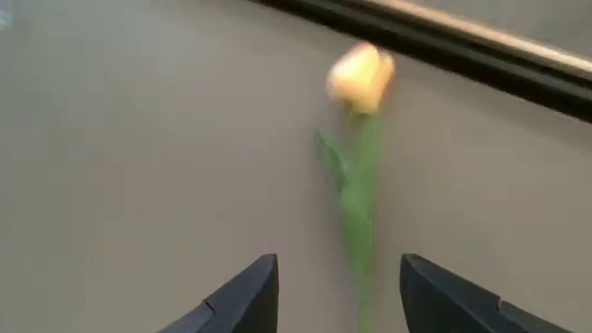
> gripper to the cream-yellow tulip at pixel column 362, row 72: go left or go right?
right
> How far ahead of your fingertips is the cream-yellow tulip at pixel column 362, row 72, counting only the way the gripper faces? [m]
0.149
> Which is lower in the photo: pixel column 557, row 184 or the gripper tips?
the gripper tips
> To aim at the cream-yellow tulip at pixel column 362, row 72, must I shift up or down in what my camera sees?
up
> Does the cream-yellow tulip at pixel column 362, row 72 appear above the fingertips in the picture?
yes
